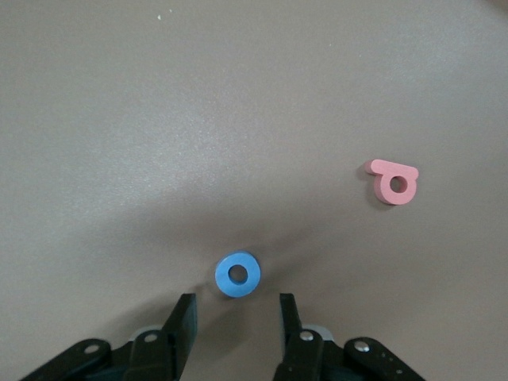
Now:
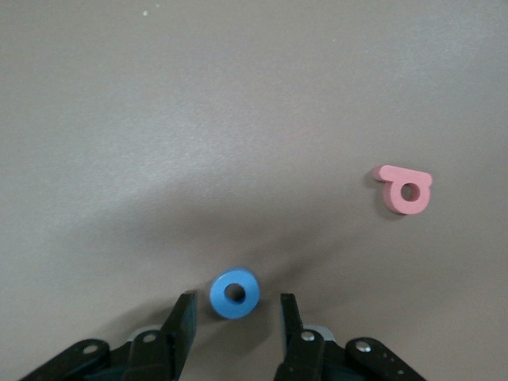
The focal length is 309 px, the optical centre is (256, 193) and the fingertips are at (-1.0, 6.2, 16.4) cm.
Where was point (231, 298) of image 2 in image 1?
[234, 278]
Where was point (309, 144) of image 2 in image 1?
[307, 139]
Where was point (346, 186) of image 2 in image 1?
[340, 178]
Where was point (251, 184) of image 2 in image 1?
[253, 175]
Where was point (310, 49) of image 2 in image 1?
[309, 53]
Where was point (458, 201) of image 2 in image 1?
[442, 193]
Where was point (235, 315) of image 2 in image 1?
[238, 294]
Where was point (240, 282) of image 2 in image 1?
[243, 264]
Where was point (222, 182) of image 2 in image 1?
[227, 173]
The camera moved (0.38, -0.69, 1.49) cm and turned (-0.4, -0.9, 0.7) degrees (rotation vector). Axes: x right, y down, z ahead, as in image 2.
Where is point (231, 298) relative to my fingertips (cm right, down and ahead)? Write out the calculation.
Same point in image 1: (234, 278)
Lens distortion: small
With the camera's turn undone = (234, 278) rotated by (0.4, 0.9, -0.7) degrees = (240, 276)
Shift in y = 276 - 298 = -22 px
Pixels from centre = 276 - 193 = 83 px
Depth = (focal length * move down - pixels from centre * move ahead) / shift = (309 * (-0.69) - 83 * 1.49) / (-22) = (-213.21 - 123.67) / (-22) = -336.88 / (-22) = 15.3 cm
Right of the camera = (x - centre x) * depth / focal length = (231 - 256) * 15.3 / 309 = -1.2 cm
Down from the camera = (y - centre y) * depth / focal length = (298 - 193) * 15.3 / 309 = 5.2 cm
From the fingertips = (right, down, depth) - fingertips = (-1.2, 5.2, 15.3) - (-1.0, 6.2, 16.4) = (-0.2, -1.0, -1.1) cm
Between the fingers? maybe
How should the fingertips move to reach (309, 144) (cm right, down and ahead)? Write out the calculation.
Same point in image 1: (307, 139)
Lens distortion: small
With the camera's turn undone = (307, 139) rotated by (0.4, 0.9, -0.7) degrees = (311, 136)
Shift in y = 136 - 144 = -8 px, too small to triangulate
Depth by eye: about 16.8 cm
Right of the camera = (x - centre x) * depth / focal length = (309 - 256) * 16.8 / 309 = 2.9 cm
Down from the camera = (y - centre y) * depth / focal length = (144 - 193) * 16.8 / 309 = -2.7 cm
From the fingertips = (right, down, depth) - fingertips = (2.9, -2.7, 16.8) - (-1.0, 6.2, 16.4) = (3.9, -8.9, 0.4) cm
Between the fingers? no
